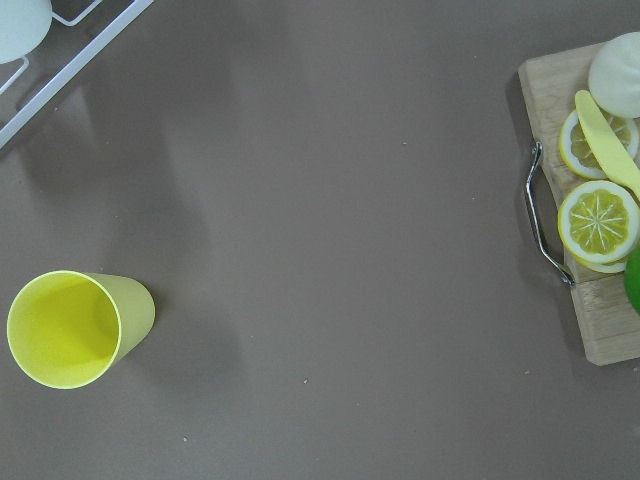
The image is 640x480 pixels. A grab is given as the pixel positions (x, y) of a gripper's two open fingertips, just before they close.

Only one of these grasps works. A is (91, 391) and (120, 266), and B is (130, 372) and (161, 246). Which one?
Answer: A

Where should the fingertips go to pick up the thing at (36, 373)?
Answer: [[67, 261], [102, 386]]

